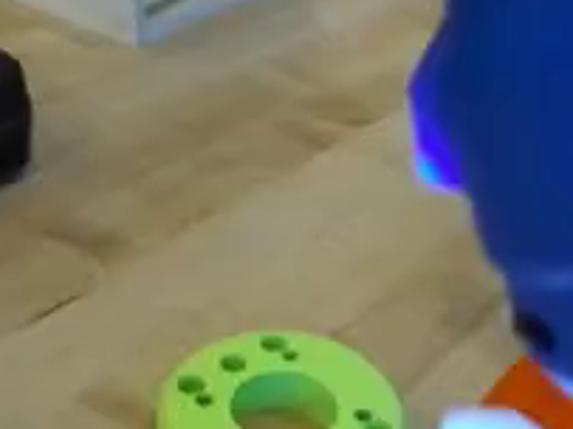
Question: camera to the surface at [371, 255] distance pls
a: 29.5 centimeters
b: 126.0 centimeters
c: 77.6 centimeters
d: 47.9 centimeters
Answer: d: 47.9 centimeters

Question: camera to the surface at [80, 345] distance pls
a: 41.2 centimeters
b: 74.1 centimeters
c: 22.9 centimeters
d: 133.5 centimeters
Answer: a: 41.2 centimeters

Question: camera to the surface at [235, 190] distance pls
a: 476.9 centimeters
b: 226.9 centimeters
c: 107.9 centimeters
d: 51.3 centimeters
Answer: d: 51.3 centimeters

